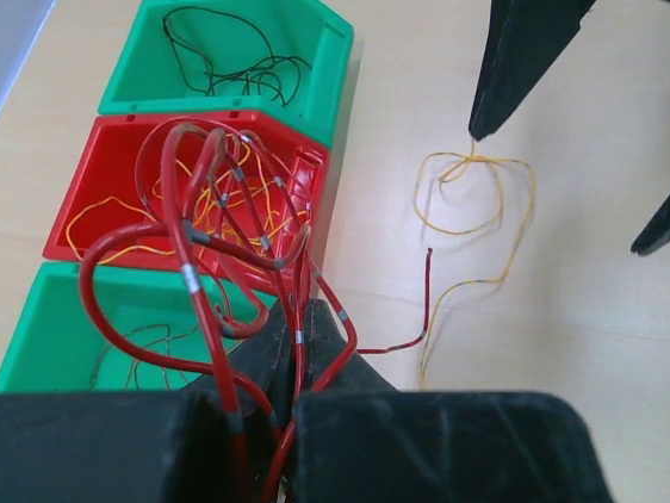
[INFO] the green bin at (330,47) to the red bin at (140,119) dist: 16.0 centimeters
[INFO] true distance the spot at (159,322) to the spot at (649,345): 33.8 centimeters
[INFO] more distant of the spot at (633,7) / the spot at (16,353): the spot at (633,7)
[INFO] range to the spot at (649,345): 28.1 centimeters
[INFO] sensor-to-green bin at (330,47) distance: 37.4 centimeters
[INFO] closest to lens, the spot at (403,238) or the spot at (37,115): the spot at (403,238)
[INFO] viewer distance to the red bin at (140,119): 34.5 centimeters
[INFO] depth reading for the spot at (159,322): 36.5 centimeters
